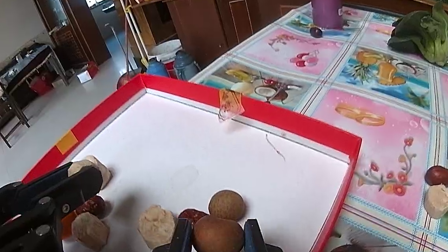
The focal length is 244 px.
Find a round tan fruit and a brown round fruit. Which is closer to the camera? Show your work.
Round tan fruit: pixel (226, 204), depth ≈ 15.3 cm
Brown round fruit: pixel (218, 237), depth ≈ 11.1 cm
Comparison: 11.1 < 15.3
Answer: brown round fruit
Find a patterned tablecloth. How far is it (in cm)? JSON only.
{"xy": [390, 140], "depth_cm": 18.0}
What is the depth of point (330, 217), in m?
0.134
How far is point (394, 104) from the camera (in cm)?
20.7
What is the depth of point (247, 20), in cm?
126.5
